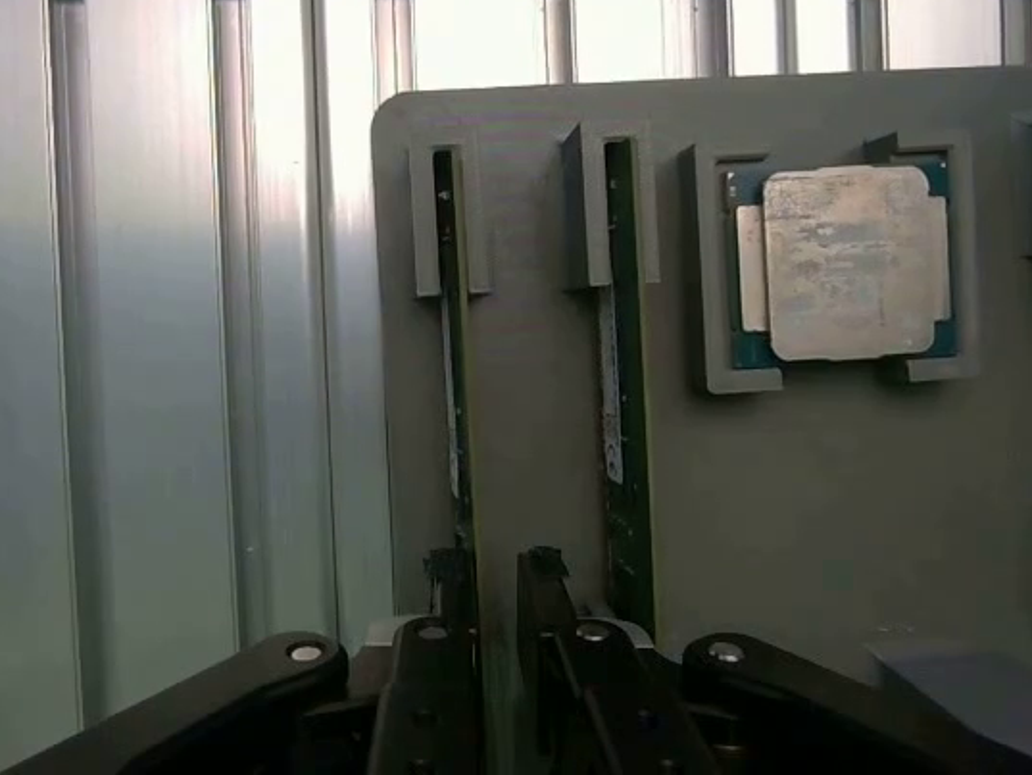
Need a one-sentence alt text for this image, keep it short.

A black robot gripper reaches over a grey fixture holding two upright green circuit boards and a CPU.

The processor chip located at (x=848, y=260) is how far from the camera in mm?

169 millimetres

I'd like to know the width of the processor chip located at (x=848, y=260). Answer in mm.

48 millimetres

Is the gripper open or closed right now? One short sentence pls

The gripper is partly open, with a gap between its two fingertips.

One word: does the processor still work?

Unknown

